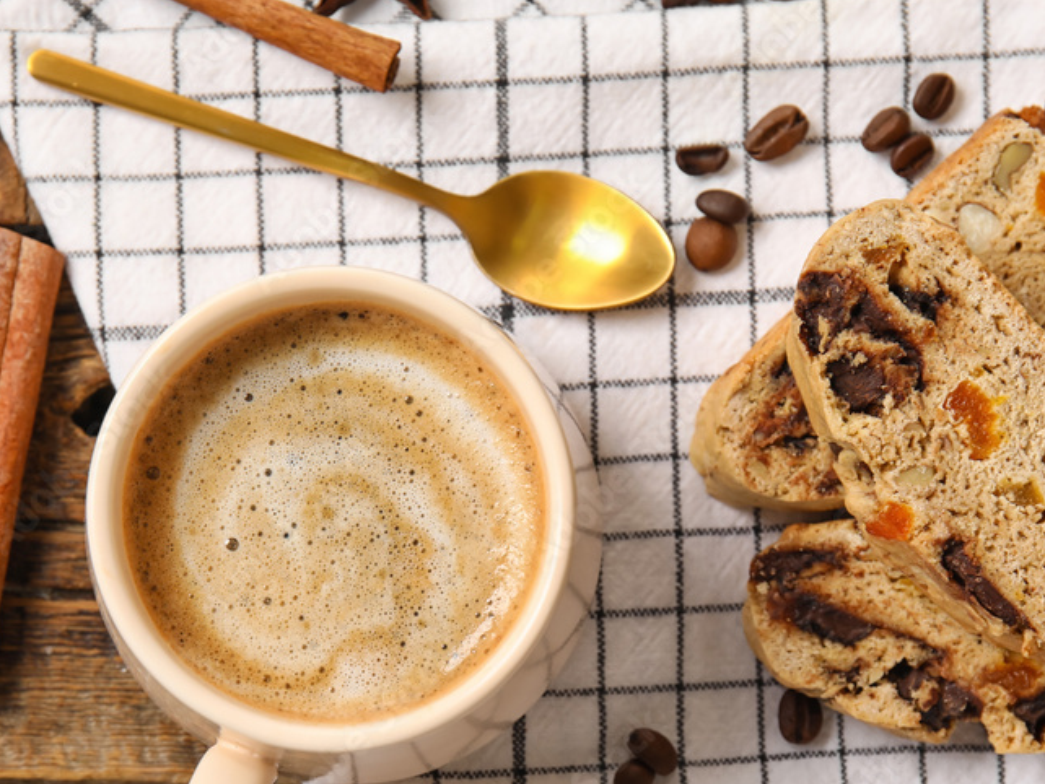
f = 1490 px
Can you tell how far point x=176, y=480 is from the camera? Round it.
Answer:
26 cm
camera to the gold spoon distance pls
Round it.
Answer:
30 cm
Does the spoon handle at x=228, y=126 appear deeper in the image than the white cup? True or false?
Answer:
true
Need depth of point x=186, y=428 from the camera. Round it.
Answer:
26 cm
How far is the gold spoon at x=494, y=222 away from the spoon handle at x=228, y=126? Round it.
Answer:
6 cm
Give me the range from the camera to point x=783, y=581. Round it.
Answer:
29 cm
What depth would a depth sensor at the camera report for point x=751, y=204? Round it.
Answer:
30 cm
